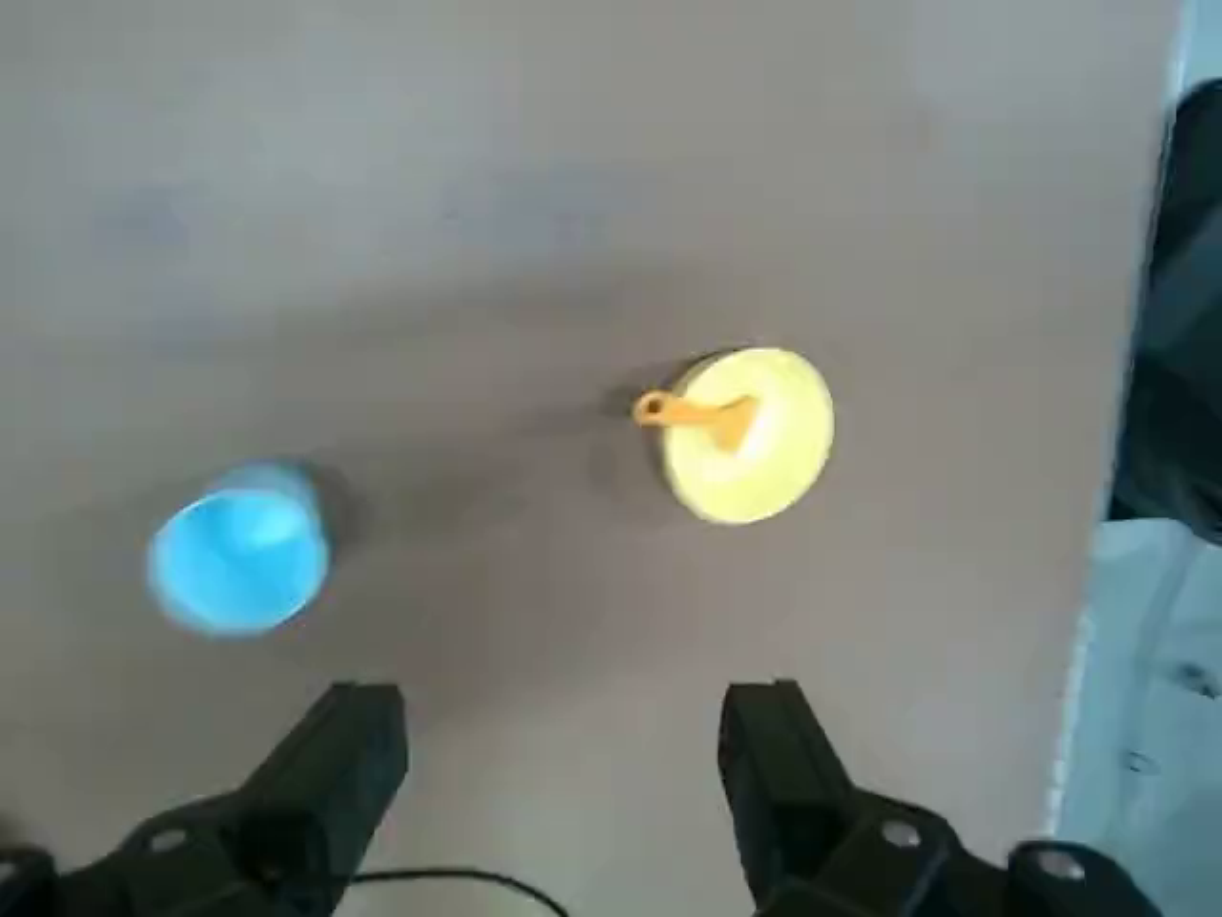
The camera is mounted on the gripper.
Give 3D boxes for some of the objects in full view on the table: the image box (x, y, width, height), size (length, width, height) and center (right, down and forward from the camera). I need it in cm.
1. blue cup: [147, 464, 183, 172]; [8.2, 7.5, 8.3]; [-20.0, 4.3, 41.1] cm

